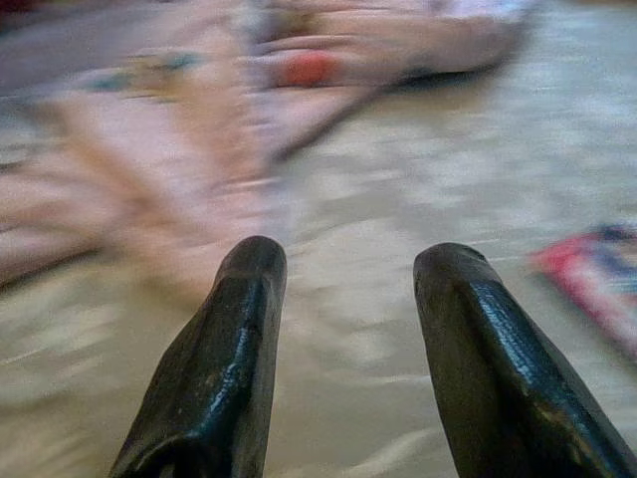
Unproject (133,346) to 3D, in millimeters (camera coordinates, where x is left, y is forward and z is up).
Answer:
(145, 304, -80)

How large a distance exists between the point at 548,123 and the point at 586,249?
22.9 cm

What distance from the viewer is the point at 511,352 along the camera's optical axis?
6.1 cm

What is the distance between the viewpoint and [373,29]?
0.525 meters

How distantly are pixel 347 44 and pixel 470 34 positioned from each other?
16.9 centimetres

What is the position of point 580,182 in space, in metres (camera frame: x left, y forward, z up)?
(-0.288, 0.446, 0.066)

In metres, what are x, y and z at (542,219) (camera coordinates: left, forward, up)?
(-0.223, 0.406, 0.022)

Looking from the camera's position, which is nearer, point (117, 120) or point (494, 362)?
point (494, 362)

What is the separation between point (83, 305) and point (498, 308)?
34.3 cm

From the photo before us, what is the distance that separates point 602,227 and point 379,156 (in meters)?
0.237

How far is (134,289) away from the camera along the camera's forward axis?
1.099 ft

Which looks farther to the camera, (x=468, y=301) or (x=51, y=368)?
(x=51, y=368)

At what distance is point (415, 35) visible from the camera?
1.719 feet

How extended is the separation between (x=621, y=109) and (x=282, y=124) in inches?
18.29

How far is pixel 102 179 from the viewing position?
36.6cm

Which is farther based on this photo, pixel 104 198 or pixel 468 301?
pixel 104 198

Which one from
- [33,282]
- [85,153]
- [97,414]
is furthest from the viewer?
[85,153]

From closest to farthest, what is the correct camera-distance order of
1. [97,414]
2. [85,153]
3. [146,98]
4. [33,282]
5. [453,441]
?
[453,441], [97,414], [33,282], [85,153], [146,98]

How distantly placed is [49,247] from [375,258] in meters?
0.281

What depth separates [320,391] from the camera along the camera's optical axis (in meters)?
0.287

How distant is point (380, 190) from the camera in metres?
0.431

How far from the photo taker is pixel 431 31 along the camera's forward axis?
0.525 metres

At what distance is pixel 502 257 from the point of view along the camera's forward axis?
372 mm
